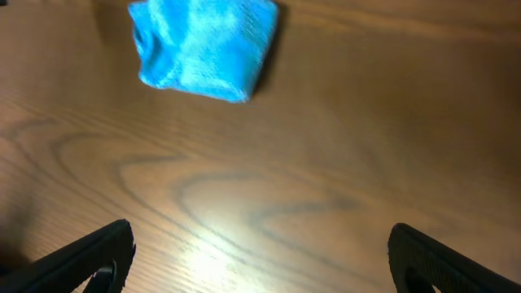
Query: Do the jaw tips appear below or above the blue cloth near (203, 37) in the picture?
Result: below
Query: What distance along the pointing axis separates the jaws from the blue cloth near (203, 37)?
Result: approx. 235 millimetres
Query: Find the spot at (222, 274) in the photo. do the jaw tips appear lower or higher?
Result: higher
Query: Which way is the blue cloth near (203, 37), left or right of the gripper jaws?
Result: left
